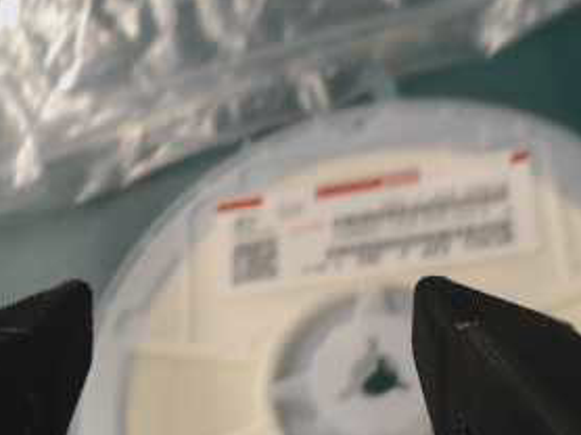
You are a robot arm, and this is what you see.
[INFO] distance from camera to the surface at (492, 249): 37 centimeters
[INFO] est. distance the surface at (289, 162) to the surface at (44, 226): 8 centimeters
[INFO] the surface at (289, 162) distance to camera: 41 centimeters
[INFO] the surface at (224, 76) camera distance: 44 centimeters
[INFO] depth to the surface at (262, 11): 44 centimeters
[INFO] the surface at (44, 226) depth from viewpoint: 43 centimeters
